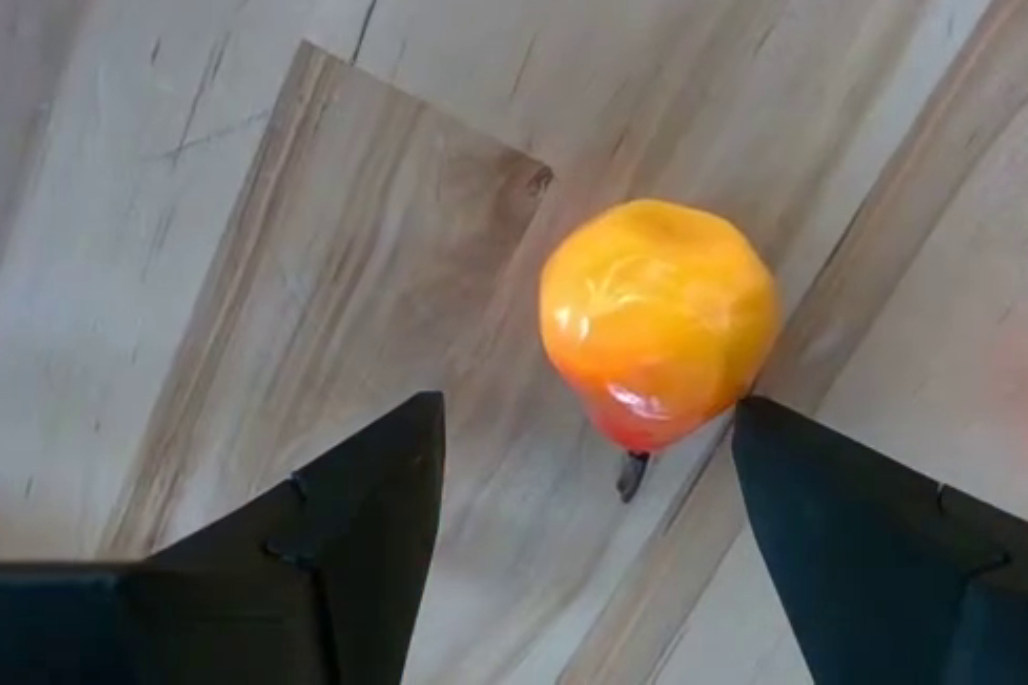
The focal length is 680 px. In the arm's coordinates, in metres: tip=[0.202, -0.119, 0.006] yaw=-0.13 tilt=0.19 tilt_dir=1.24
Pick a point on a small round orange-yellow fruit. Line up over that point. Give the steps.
Small round orange-yellow fruit: at (659, 295)
Where the gripper would land: (584, 432)
Gap right in the picture ≈ 0.007 m
Gap up in the picture ≈ 0.025 m
Picture right, in the arm's axes = (cos(yaw), sin(yaw)) = (cos(-0.13), sin(-0.13)) = (0.992, -0.130)
Picture up, in the arm's axes = (-sin(yaw), cos(yaw)) = (0.130, 0.992)
Move = gap right × picture right + gap up × picture up = 0.007 × (0.992, -0.130) + 0.025 × (0.130, 0.992) = (0.010, 0.024) m
Goal = tip + move = (0.202, -0.119) + (0.010, 0.024) = (0.212, -0.095) m
Distance to move = √(0.010² + 0.024²) = 0.026 m
Lined up before the move (within 0.02 m)? 0.026 ≥ 0.02, so no
